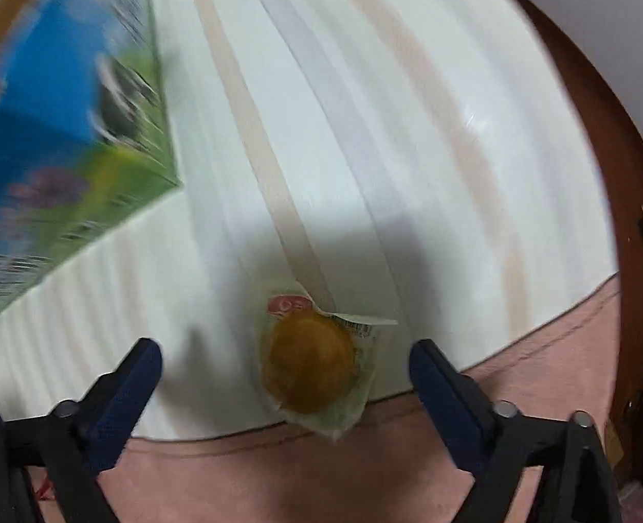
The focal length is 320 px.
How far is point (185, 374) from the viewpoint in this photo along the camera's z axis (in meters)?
0.16

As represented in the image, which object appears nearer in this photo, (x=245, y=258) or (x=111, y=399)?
(x=111, y=399)

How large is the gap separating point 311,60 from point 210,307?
5.44 inches

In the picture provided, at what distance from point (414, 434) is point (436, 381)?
6.5 cm

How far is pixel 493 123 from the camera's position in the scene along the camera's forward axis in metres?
0.12

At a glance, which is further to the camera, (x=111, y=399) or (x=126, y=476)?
(x=126, y=476)

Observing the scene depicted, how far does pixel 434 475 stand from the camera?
0.13 m

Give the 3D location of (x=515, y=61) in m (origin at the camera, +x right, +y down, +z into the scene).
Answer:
(0.107, -0.103, 0.119)

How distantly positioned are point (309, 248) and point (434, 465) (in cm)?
12.7

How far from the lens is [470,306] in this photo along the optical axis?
13.3cm

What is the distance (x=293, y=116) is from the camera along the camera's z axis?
142mm

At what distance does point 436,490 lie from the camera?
124mm

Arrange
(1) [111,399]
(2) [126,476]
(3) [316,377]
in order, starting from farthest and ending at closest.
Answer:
(2) [126,476] → (3) [316,377] → (1) [111,399]

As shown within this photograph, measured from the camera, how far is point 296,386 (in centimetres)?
12.0

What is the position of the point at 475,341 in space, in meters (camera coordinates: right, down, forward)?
(0.073, 0.037, 0.133)

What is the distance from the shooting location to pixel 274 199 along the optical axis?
0.14 meters

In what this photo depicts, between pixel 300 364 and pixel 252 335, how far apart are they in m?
0.04
